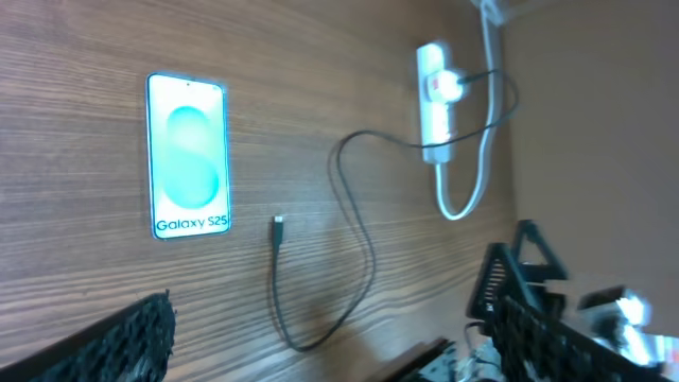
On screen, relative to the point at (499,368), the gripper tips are higher.
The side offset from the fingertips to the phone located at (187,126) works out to 6in to the left.
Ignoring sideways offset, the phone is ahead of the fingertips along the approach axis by 9in.
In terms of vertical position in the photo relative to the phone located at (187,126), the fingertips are further down.
